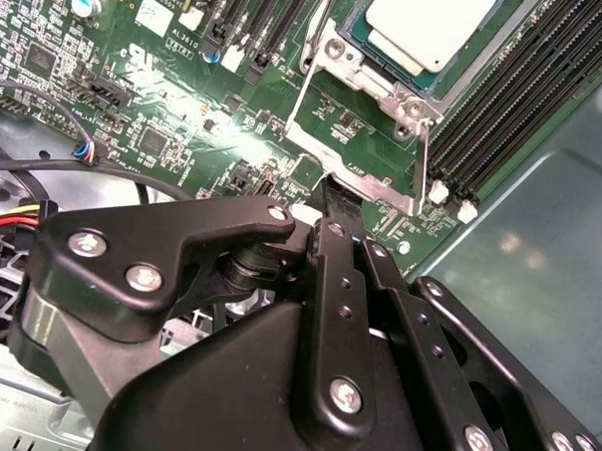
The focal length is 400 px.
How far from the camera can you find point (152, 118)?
19.2cm

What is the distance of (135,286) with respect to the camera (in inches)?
2.67

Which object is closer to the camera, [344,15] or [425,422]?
[425,422]

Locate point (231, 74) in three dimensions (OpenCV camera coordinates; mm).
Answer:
(-32, -70, 182)

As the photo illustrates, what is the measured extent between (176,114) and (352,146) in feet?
0.287

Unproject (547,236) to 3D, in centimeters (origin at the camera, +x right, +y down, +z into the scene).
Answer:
(10.8, 0.5, 17.0)

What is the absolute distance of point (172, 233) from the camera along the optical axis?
0.085 metres

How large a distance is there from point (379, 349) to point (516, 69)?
157mm

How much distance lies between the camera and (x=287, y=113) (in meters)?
0.191

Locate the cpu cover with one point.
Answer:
(362,177)

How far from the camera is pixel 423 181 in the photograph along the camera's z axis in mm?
191

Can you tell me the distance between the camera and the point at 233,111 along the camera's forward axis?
19.0 cm

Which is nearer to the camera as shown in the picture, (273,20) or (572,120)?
(273,20)

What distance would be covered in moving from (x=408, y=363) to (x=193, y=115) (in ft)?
0.509

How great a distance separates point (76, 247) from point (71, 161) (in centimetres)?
14.6

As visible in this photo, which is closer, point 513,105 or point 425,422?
point 425,422

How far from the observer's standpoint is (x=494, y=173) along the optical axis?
0.203m

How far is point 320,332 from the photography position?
2.95 inches
